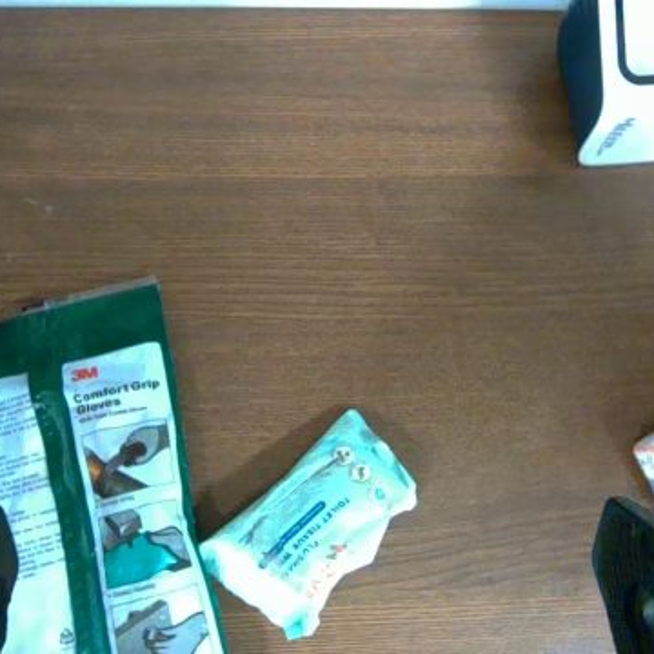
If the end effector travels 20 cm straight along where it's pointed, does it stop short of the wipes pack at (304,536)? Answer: no
